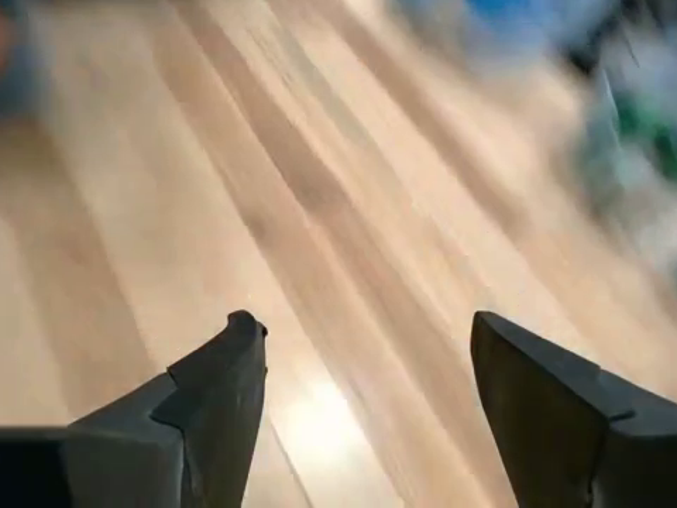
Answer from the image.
Prompt: Could you estimate how far the surface at x=632, y=277 is from the camera? Tell me briefly.
Response: About 373 mm.

Prompt: what is distance of the surface at x=147, y=326 to the camera
Tell me briefly.
Response: It's 274 mm away.

Prompt: Depth to the surface at x=478, y=291, please. Tell me briefly.
Response: Roughly 337 mm.

Prompt: Is the distance from the camera to the surface at x=343, y=86 smaller than the distance from the camera to the surface at x=138, y=99?
Response: no

